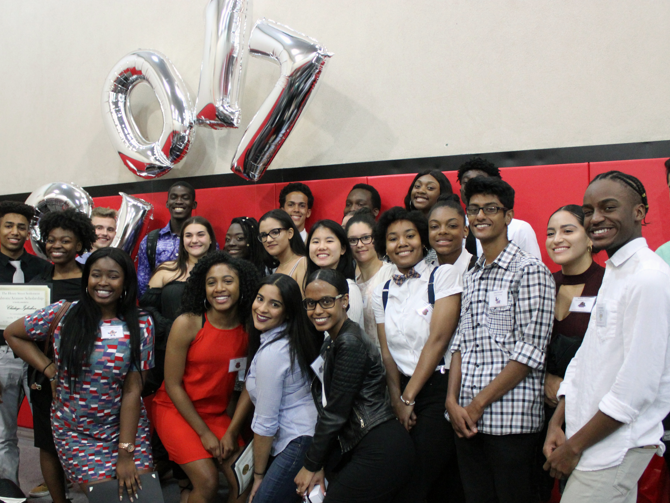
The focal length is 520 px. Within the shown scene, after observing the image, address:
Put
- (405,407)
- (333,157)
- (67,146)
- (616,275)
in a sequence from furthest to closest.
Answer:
1. (67,146)
2. (333,157)
3. (405,407)
4. (616,275)

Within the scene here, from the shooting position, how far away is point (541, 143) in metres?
3.35

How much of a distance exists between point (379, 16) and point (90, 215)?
2839 millimetres

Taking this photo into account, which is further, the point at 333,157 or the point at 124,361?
the point at 333,157

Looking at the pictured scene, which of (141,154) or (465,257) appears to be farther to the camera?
(141,154)

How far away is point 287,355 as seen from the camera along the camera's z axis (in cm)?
223

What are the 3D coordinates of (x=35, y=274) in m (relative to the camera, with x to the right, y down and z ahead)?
(-1.95, 0.15, 3.33)

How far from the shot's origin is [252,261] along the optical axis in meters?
3.37

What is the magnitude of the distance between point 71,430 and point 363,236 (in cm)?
166

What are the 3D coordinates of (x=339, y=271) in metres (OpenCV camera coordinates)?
(0.02, 0.10, 2.72)

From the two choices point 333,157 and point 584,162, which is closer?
point 584,162

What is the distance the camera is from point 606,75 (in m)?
3.20

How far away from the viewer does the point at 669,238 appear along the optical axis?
295 centimetres

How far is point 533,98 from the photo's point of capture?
133 inches

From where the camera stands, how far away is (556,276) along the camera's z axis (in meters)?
2.29

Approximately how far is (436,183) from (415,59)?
1.13m

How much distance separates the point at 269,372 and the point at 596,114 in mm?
2542

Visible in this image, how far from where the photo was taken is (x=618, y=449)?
1.46 metres

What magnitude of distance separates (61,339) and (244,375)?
2.82ft

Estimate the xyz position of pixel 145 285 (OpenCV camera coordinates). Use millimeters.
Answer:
(-1416, 250, 3817)

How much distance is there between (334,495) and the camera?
1937 millimetres

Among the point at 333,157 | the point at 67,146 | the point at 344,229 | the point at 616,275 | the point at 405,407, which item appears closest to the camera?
the point at 616,275

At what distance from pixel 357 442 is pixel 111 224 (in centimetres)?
305
